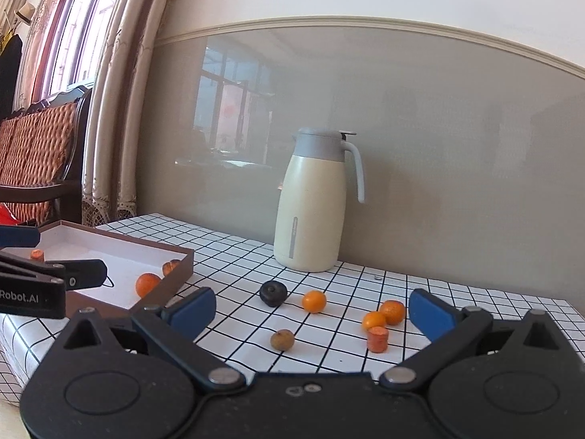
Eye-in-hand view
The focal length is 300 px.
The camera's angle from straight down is 76°.
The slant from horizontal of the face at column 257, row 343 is 0°.
